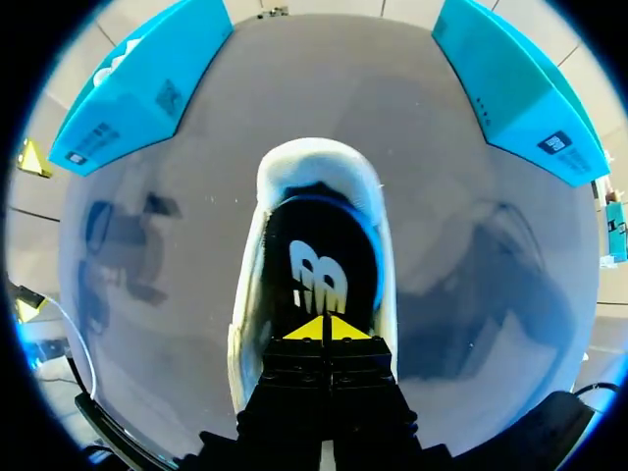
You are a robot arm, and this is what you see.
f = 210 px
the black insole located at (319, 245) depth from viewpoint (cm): 8.4
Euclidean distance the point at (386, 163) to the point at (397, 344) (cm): 17.3
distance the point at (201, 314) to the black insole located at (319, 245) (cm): 16.5
